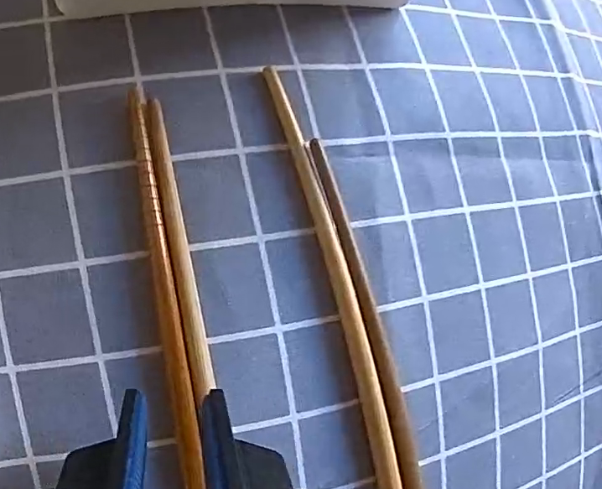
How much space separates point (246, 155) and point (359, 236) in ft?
0.143

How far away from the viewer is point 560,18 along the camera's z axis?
0.226 metres

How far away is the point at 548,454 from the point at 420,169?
12.6 centimetres

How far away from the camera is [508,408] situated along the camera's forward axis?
178 mm

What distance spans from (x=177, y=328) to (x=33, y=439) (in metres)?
0.053

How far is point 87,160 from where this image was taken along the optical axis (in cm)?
14.0

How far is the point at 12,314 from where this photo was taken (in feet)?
0.417

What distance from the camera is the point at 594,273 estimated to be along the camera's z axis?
0.668 feet

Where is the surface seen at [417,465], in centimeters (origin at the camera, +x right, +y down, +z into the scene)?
(4.2, 7.1, 15.9)

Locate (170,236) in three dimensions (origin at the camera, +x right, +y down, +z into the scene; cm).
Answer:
(-3.7, -0.3, 14.5)

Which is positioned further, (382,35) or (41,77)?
(382,35)

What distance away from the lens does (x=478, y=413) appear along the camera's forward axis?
0.173 meters

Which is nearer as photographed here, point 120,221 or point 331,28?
point 120,221

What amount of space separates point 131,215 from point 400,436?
109 millimetres

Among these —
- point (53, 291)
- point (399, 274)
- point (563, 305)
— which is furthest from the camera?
point (563, 305)

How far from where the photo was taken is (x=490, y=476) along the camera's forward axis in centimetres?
17.3

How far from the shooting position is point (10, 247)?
5.09 inches

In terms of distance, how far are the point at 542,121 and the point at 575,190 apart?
0.107 feet

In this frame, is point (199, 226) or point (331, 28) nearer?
point (199, 226)

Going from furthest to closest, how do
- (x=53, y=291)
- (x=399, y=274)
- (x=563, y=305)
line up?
(x=563, y=305) → (x=399, y=274) → (x=53, y=291)

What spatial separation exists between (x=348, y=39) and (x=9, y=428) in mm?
169

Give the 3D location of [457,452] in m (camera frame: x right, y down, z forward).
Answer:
(0.059, 0.071, 0.169)

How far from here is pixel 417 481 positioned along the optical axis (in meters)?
0.158
